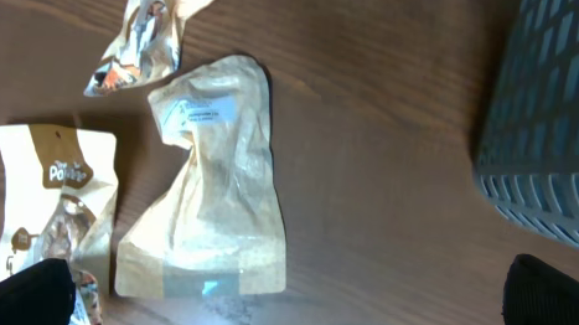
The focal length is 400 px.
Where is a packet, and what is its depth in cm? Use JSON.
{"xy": [202, 247], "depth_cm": 36.0}
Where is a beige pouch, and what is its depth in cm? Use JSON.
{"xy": [61, 181], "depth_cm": 39.1}
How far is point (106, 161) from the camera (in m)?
0.353
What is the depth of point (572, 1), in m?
0.255
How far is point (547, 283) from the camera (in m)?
0.078
